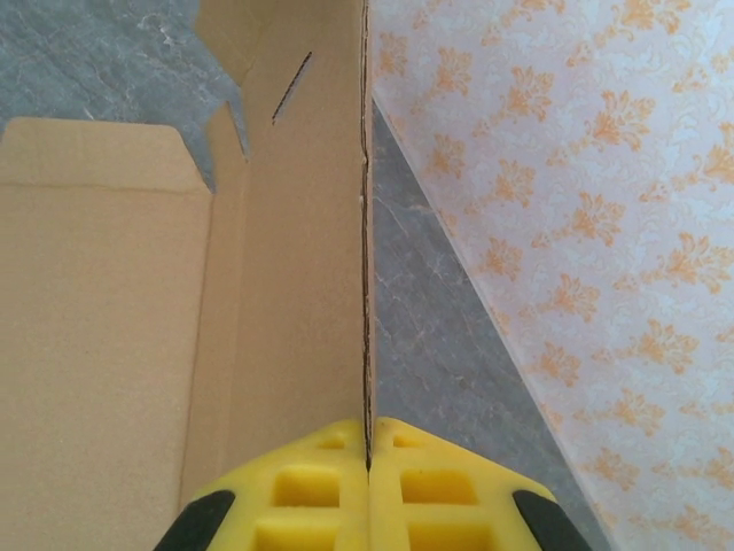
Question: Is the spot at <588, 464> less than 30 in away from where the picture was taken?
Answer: Yes.

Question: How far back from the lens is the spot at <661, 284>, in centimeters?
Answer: 42.3 cm or so.

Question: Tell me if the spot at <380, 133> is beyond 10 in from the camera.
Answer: Yes.

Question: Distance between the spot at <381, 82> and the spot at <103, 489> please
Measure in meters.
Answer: About 0.518 m.

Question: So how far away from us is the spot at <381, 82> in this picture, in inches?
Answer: 22.7 in from the camera.

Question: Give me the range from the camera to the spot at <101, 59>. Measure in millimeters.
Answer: Somewhere near 398 mm.

